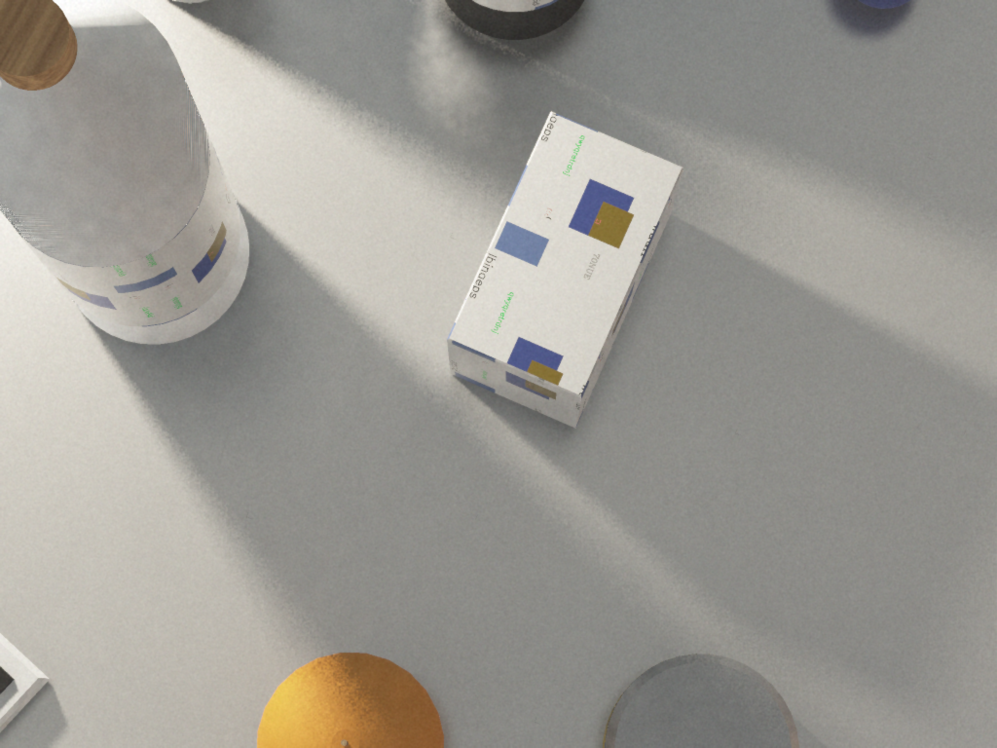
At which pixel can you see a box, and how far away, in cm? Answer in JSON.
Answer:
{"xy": [563, 269], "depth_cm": 102.8}

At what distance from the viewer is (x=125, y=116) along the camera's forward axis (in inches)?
33.60

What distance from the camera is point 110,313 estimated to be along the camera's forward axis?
1.041 meters

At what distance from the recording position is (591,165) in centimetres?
103.6

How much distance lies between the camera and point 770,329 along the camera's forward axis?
110.4 cm

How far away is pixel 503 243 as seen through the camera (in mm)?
1030

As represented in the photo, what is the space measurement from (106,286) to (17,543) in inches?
6.37

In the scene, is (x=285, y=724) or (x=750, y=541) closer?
(x=285, y=724)

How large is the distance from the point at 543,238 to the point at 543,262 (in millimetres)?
11

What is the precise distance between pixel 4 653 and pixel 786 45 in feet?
1.507

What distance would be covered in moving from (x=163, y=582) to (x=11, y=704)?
86 millimetres

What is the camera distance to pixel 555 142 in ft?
3.406

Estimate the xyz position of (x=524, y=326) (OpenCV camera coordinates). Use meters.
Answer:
(0.011, -0.020, 1.023)

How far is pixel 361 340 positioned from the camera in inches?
43.43

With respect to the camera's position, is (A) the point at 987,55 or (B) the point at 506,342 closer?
(B) the point at 506,342

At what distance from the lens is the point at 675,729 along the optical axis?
103.5 centimetres

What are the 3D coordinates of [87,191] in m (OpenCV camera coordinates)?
(-0.150, -0.066, 0.865)
